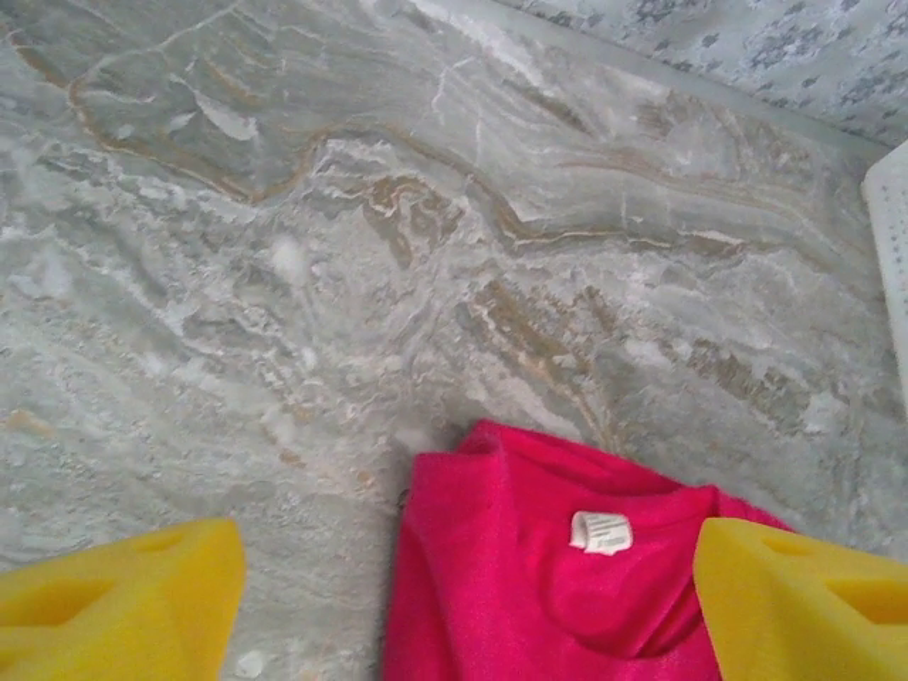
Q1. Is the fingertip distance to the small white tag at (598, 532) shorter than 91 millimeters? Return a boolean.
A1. false

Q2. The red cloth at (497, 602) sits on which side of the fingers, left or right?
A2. right

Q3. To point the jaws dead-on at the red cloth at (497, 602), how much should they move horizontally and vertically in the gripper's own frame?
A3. 13 millimeters right, 130 millimeters down

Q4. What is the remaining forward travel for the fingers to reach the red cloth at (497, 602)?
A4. approx. 96 millimeters

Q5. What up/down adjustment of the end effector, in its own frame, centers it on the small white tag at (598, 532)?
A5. 128 millimeters down

